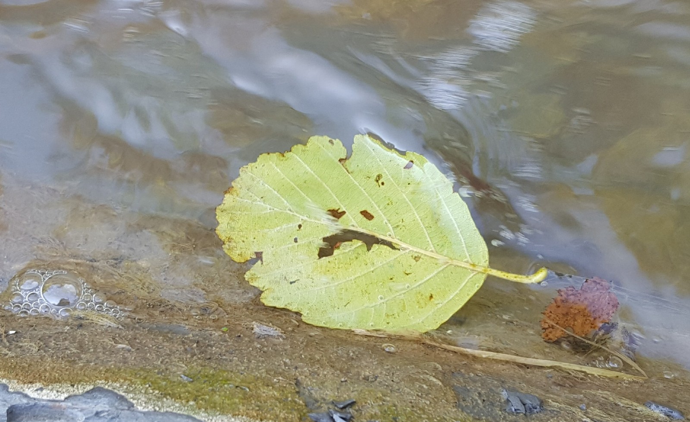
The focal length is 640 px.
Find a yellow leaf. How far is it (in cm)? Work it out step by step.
Pixel: (362, 215)
Endpoints: (221, 204), (541, 279)
Apparent size = √((541 − 221)² + (279 − 204)²) = 329 px
True size ≈ 8.4 cm
Depth = focal length × true size / apparent size = 640 × 8.4 / 329 = 16.3 cm
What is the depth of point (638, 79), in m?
0.191
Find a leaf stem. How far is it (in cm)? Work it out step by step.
Pixel: (463, 264)
Endpoints: (348, 228), (540, 282)
Apparent size = √((540 − 348)² + (282 − 228)²) = 199 px
True size ≈ 5.3 cm
Depth = focal length × true size / apparent size = 640 × 5.3 / 199 = 17.0 cm
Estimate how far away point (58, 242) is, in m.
0.177
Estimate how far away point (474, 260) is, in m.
0.163
